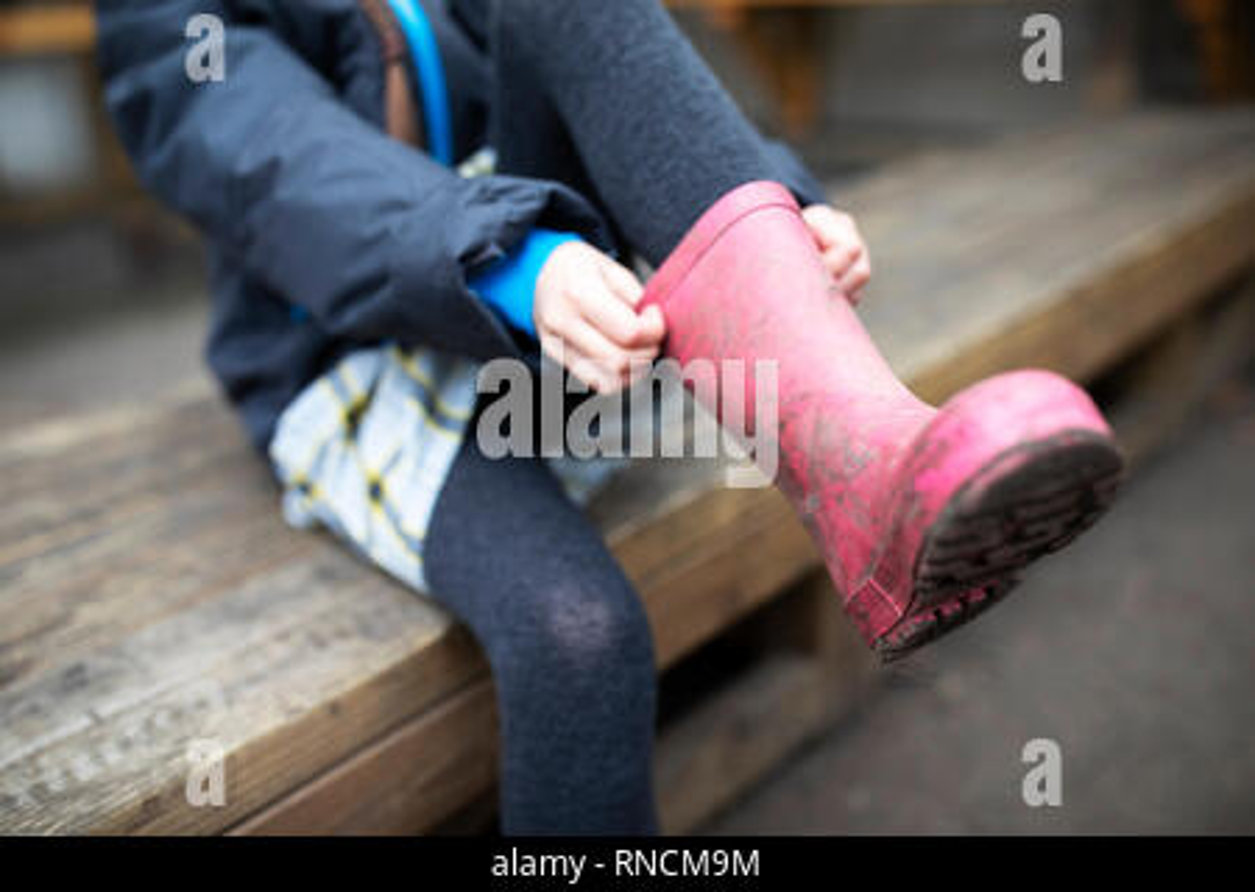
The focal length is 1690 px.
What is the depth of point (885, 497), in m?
0.758
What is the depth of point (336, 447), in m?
1.011
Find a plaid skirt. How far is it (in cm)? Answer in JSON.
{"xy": [389, 452], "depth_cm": 98.5}
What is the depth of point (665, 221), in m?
0.878
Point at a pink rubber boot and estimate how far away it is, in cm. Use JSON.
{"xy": [877, 439], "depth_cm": 77.1}
